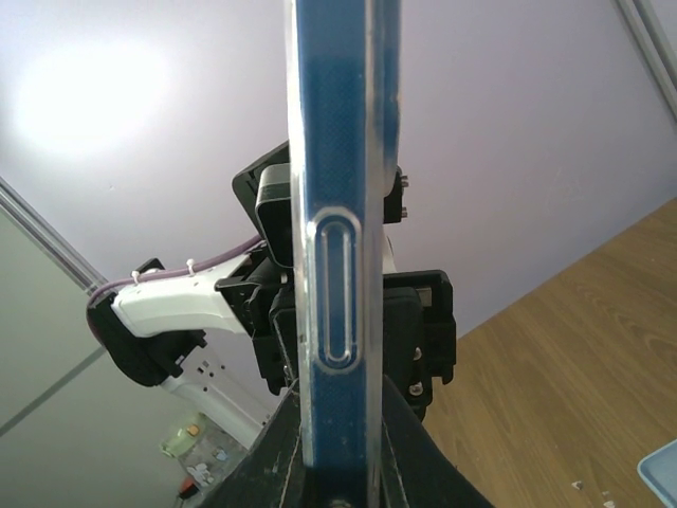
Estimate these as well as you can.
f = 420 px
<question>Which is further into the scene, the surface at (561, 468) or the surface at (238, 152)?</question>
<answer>the surface at (238, 152)</answer>
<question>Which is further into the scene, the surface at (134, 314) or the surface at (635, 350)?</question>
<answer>the surface at (635, 350)</answer>
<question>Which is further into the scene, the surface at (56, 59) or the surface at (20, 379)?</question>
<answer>the surface at (20, 379)</answer>
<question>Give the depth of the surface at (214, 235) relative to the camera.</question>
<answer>77.3 centimeters</answer>
